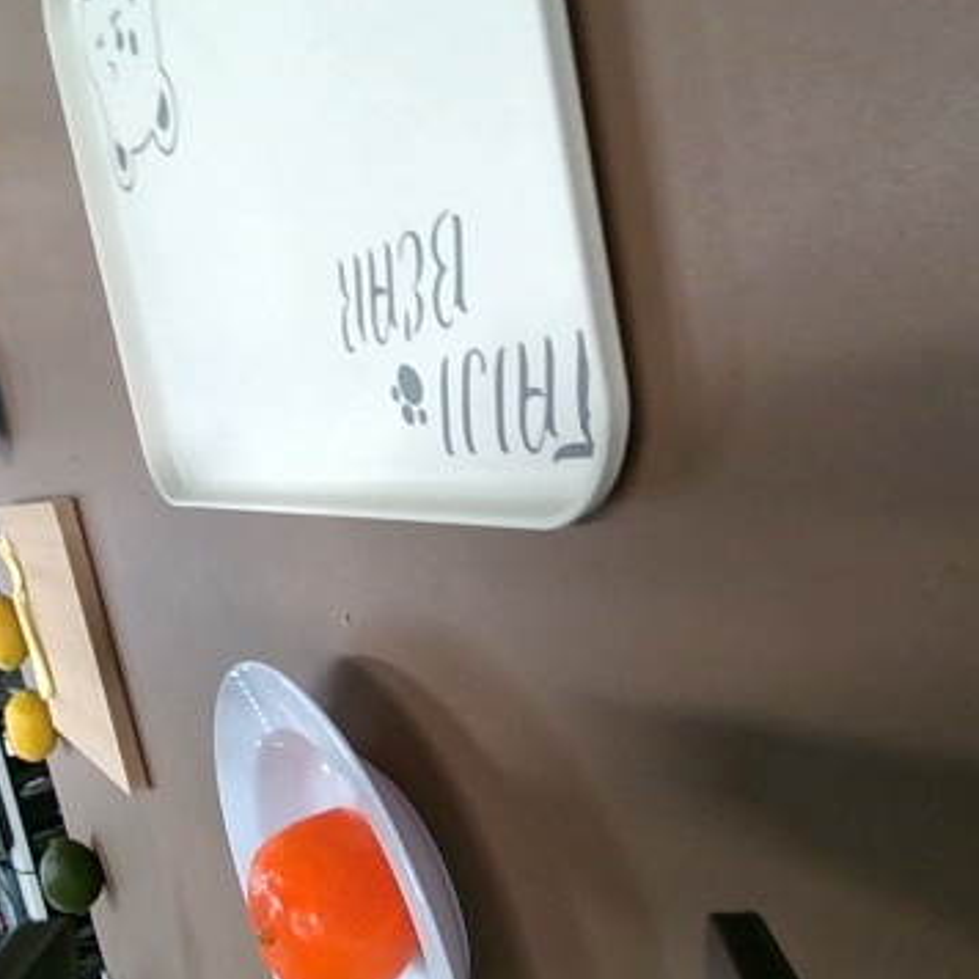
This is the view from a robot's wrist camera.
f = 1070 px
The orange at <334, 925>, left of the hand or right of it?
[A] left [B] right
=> [A] left
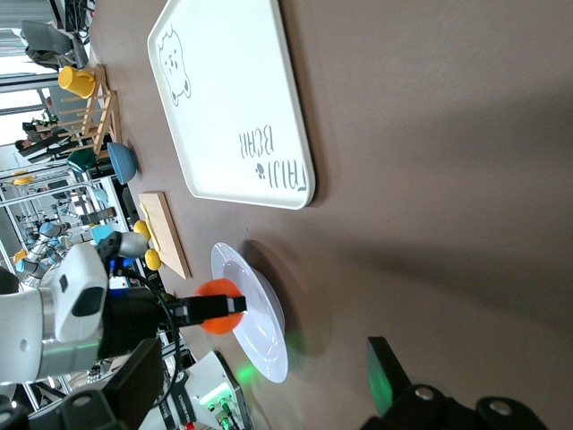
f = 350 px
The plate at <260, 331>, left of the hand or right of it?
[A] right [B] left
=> [B] left
